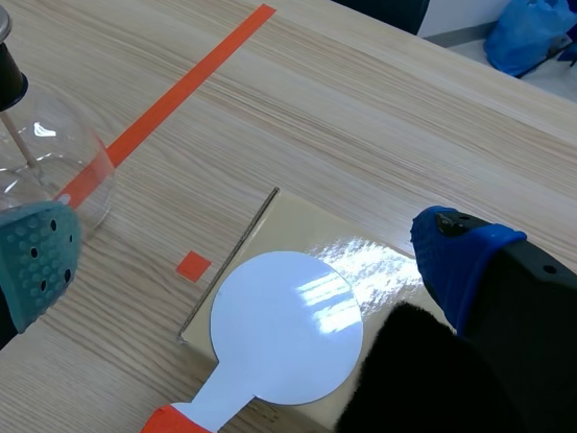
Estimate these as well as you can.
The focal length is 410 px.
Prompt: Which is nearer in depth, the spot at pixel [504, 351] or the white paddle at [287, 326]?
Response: The spot at pixel [504, 351].

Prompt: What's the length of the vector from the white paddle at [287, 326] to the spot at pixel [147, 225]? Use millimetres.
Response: 176 mm.

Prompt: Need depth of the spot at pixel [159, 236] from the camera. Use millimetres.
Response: 314 mm.

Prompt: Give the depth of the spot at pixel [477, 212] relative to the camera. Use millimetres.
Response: 363 mm.

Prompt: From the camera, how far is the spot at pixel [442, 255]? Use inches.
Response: 4.0 in.

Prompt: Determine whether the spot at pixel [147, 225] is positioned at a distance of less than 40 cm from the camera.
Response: Yes.

